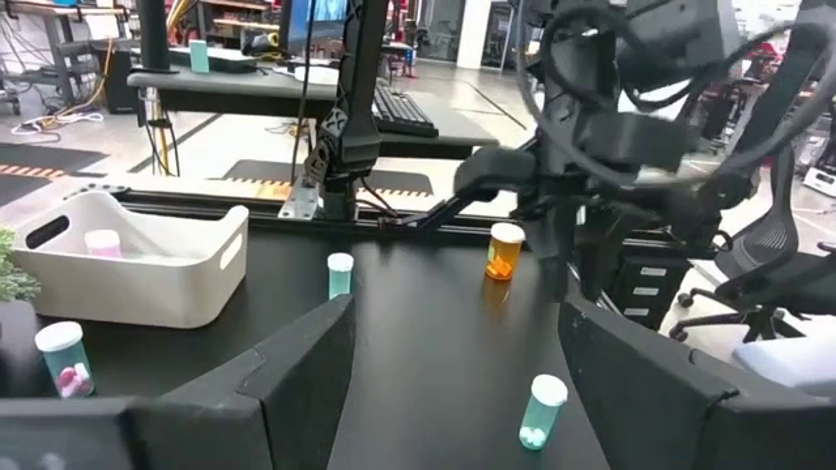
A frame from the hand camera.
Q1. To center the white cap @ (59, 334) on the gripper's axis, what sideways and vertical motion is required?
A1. Shift 28.1 cm left and 11.8 cm down.

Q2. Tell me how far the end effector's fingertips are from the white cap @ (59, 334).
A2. Around 34.9 cm, I'd say.

